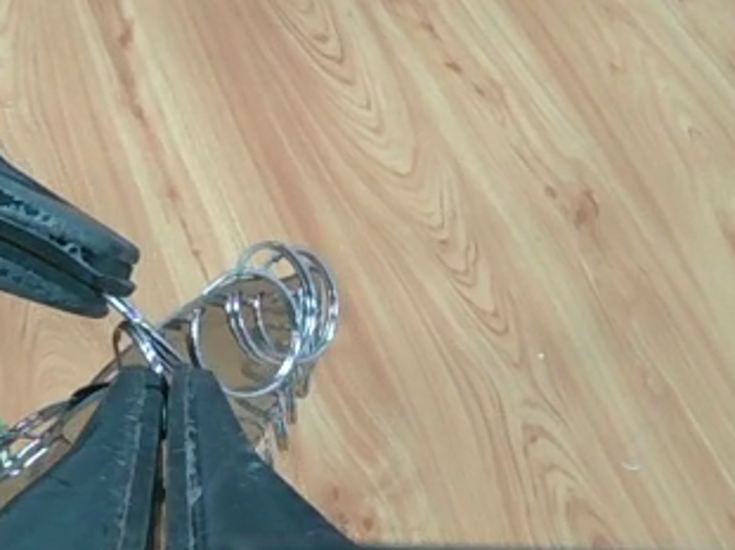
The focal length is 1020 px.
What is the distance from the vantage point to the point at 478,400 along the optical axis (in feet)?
1.623

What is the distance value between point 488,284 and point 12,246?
40.9 centimetres

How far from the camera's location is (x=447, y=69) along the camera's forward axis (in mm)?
608

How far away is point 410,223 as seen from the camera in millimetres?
541

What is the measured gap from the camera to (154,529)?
0.295 ft

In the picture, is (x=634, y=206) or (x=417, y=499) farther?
(x=634, y=206)

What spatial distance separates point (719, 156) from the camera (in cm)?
62.0

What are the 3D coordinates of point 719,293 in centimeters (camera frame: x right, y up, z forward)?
(17.6, -1.0, 56.6)

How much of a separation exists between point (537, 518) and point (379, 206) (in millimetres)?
174

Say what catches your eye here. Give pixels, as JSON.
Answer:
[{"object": "keyring", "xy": [265, 334]}]

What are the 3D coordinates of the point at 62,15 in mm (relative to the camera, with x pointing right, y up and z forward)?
(-174, 150, 560)

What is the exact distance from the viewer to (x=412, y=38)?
61.4cm

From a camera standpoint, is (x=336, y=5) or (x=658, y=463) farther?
(x=336, y=5)

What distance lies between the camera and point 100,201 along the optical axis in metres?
0.500

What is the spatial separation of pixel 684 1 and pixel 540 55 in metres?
0.120

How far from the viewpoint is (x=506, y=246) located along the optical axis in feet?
1.797

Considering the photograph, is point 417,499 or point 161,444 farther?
point 417,499

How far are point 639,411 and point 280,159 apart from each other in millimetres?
216
